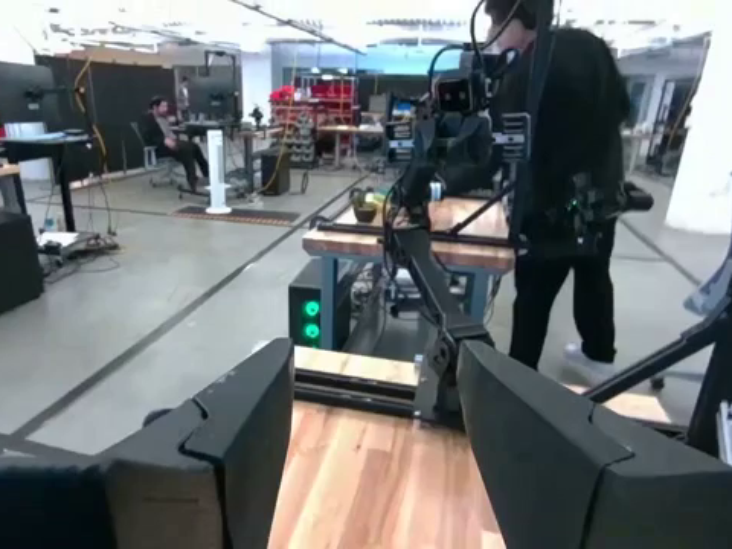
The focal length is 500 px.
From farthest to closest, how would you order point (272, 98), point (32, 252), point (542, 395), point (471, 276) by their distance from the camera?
1. point (272, 98)
2. point (32, 252)
3. point (471, 276)
4. point (542, 395)

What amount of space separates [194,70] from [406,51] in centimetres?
242.8

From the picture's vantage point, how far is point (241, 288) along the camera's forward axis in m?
3.679

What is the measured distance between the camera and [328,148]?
6.114m

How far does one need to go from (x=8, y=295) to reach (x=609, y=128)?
11.444 feet

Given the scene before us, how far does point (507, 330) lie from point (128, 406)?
81.80 inches

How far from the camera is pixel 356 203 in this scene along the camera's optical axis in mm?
2240

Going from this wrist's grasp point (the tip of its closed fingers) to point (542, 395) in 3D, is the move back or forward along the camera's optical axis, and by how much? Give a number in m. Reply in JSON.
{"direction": "back", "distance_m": 0.030}

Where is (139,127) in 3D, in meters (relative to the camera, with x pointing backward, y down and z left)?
(-5.413, -1.655, 2.550)

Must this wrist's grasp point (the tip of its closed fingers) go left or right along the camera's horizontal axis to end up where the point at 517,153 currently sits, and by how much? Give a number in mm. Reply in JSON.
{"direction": "right", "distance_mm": 181}

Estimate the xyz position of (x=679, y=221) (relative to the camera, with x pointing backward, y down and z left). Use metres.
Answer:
(-5.200, -0.539, -3.207)

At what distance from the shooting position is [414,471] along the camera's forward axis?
2.319 feet

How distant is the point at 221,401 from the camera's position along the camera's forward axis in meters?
0.073

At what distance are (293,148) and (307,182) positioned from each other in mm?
511

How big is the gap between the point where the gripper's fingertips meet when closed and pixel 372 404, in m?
0.757

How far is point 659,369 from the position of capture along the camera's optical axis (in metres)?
0.721

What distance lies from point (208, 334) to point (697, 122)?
16.236 feet

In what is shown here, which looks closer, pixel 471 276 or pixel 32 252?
pixel 471 276

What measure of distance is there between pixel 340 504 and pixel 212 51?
592.6 centimetres

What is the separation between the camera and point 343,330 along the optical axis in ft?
8.151

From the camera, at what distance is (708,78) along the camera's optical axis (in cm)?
477.3

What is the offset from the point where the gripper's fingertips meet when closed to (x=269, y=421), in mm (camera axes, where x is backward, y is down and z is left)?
(31, 4, 20)

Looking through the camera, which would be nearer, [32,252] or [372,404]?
[372,404]

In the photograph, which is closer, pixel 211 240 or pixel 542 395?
pixel 542 395

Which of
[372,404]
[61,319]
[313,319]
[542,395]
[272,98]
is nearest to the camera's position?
[542,395]

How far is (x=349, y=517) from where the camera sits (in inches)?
24.47

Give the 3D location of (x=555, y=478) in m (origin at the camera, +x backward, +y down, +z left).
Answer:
(-0.071, 0.029, -0.027)
